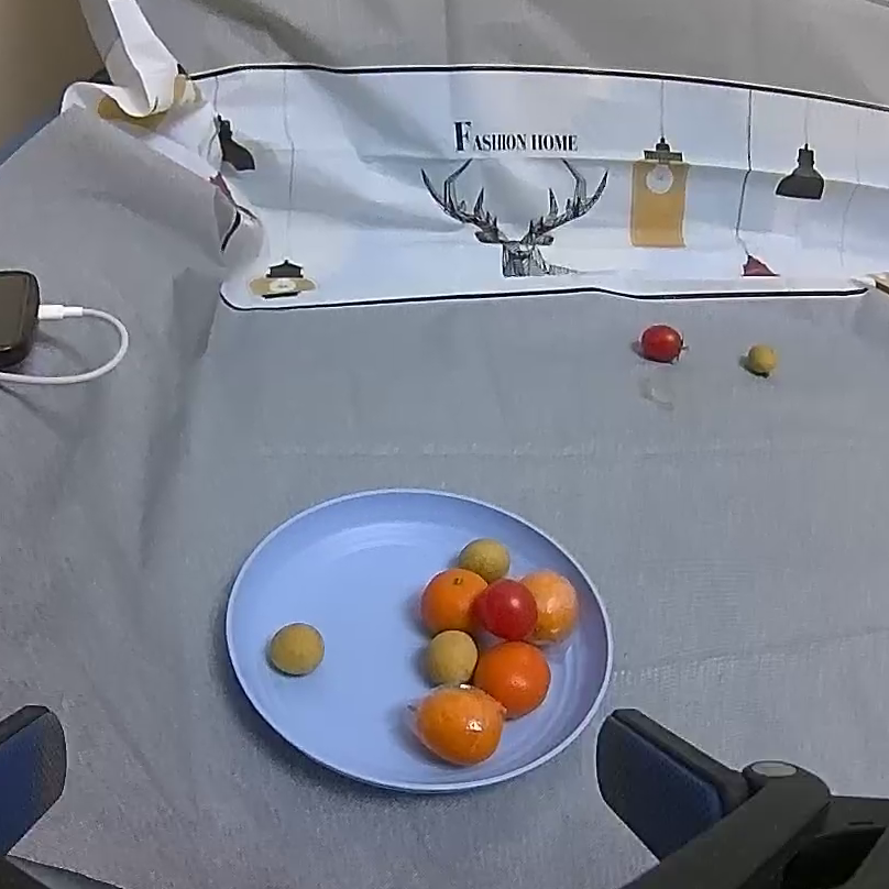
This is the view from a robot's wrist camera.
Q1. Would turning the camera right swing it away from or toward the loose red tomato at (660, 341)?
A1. toward

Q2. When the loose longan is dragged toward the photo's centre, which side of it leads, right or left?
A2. left

